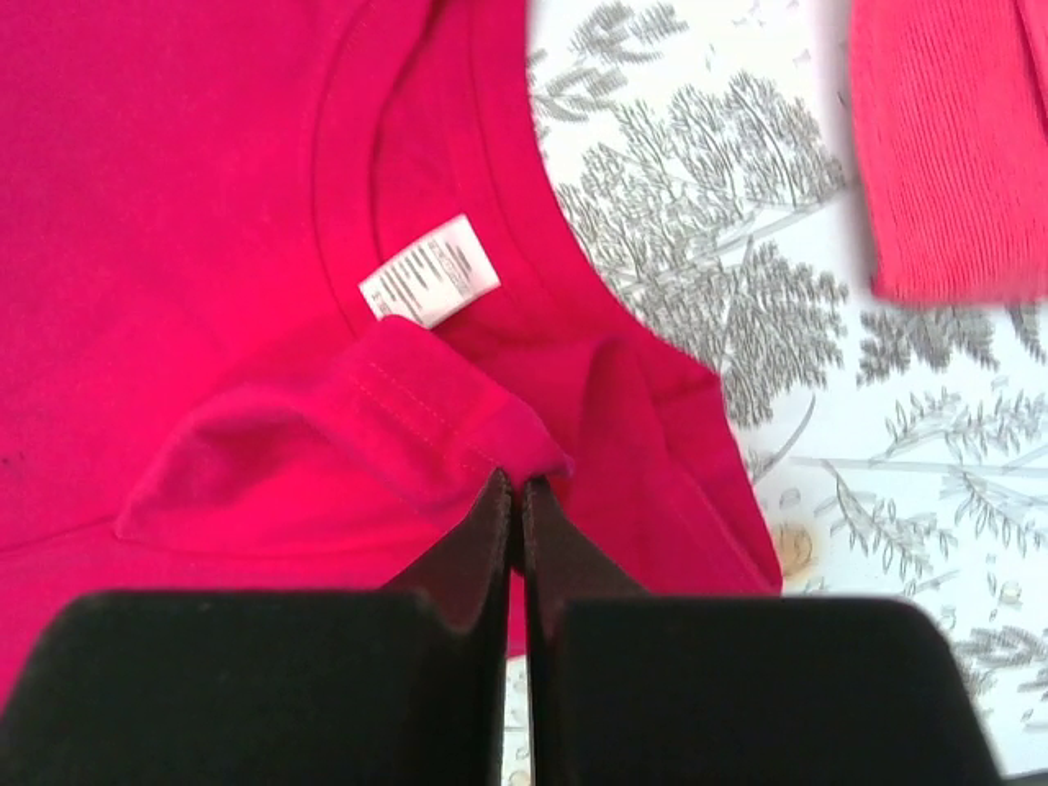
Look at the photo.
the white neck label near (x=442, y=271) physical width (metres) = 0.025
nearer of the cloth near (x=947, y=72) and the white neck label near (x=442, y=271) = cloth
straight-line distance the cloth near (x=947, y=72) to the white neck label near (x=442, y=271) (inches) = 5.7
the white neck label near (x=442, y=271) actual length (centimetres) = 4.0
